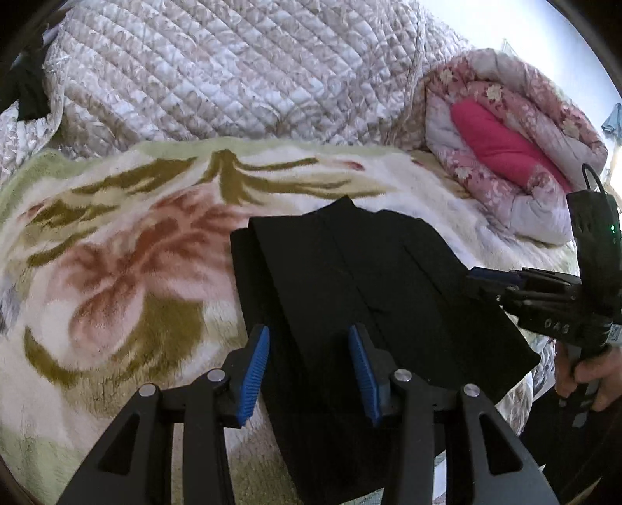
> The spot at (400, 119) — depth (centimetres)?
45.4 cm
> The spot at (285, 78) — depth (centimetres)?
34.0 cm
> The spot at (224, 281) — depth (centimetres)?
16.0 cm
